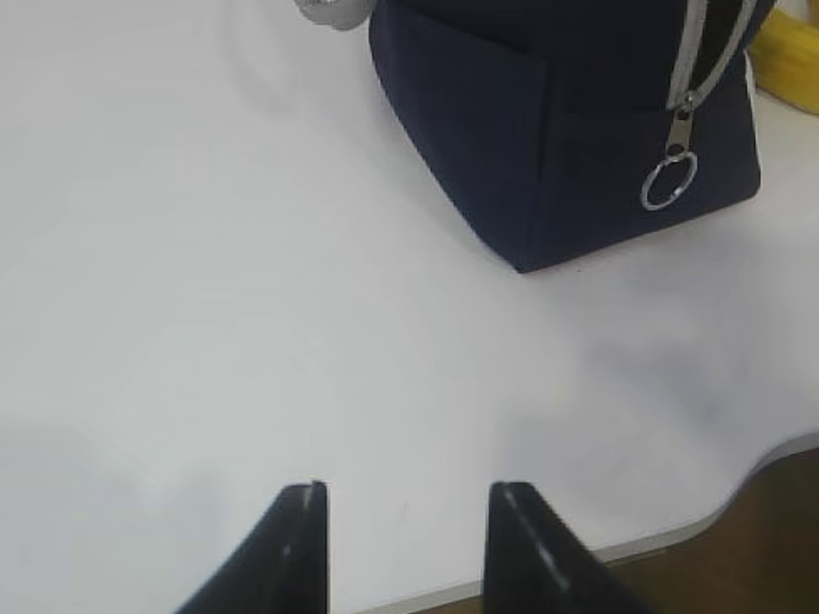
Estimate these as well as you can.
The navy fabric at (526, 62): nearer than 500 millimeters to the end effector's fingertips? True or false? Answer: true
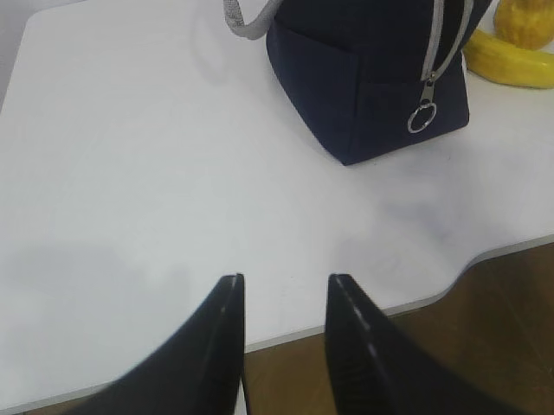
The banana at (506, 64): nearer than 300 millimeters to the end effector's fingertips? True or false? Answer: false
